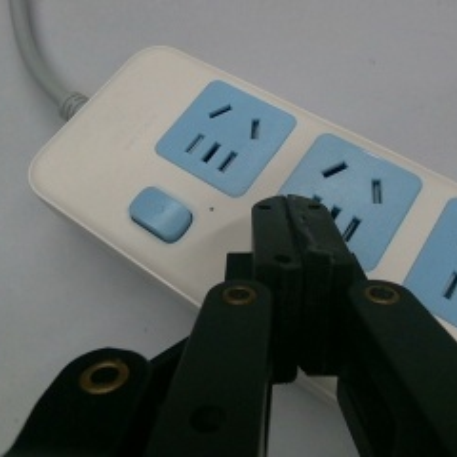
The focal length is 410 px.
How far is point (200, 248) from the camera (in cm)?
11.6
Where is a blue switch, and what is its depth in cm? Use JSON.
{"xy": [160, 214], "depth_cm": 11.9}
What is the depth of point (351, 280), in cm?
7.8
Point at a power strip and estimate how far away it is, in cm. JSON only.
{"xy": [185, 145], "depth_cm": 13.0}
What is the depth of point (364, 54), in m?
0.179
